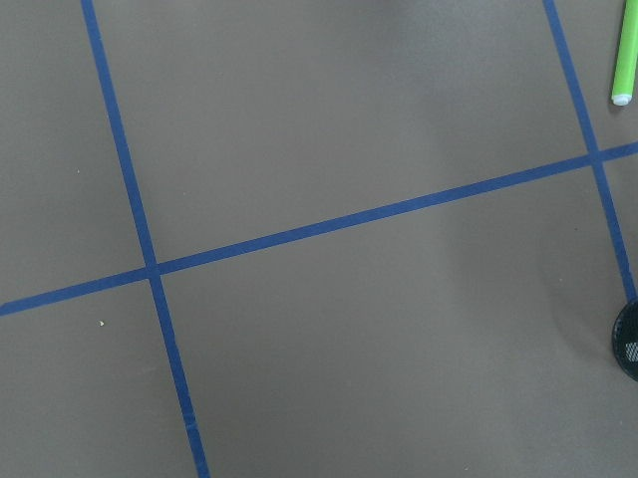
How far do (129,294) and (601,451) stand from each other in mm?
434

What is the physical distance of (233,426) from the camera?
39.8 centimetres

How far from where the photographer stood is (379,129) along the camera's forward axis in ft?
1.33

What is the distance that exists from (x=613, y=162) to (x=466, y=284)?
0.562 feet

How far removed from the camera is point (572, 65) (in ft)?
1.35

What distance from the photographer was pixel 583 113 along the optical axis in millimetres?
411

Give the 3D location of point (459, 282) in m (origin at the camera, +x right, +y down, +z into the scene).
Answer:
(0.122, 0.036, 0.404)

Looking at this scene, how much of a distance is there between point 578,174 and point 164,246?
369 mm

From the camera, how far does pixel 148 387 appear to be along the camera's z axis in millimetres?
397

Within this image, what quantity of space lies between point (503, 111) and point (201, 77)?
0.27m

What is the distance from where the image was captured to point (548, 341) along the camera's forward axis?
404mm

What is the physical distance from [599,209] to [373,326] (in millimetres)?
225

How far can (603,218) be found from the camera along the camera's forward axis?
0.41 m

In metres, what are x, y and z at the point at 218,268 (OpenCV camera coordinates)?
(-0.087, 0.024, 0.401)

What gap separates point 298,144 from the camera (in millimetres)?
405

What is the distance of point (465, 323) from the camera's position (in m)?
0.40

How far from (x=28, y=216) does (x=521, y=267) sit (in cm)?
43.1

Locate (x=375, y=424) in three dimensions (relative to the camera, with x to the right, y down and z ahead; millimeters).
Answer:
(49, 159, 400)
